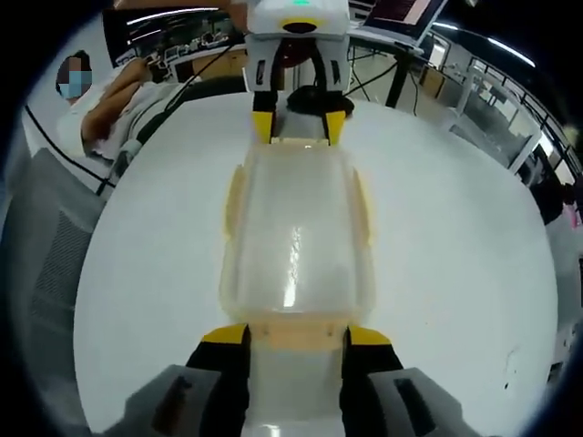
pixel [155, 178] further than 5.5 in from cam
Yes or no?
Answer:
Yes.
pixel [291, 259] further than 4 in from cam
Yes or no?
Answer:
Yes.
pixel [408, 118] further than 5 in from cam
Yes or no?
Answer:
Yes.
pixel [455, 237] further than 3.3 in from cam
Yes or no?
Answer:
Yes.
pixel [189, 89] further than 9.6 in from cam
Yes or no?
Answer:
Yes.
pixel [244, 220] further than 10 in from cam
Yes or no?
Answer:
No.
